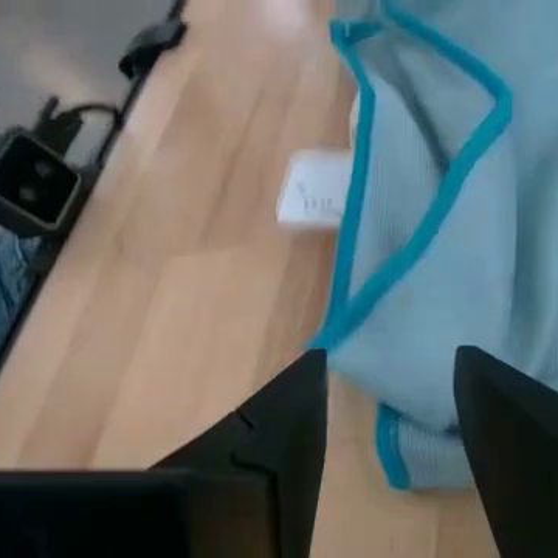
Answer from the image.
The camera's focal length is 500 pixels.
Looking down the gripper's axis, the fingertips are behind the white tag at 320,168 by 125 mm.
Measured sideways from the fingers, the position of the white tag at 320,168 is 20 mm to the left.
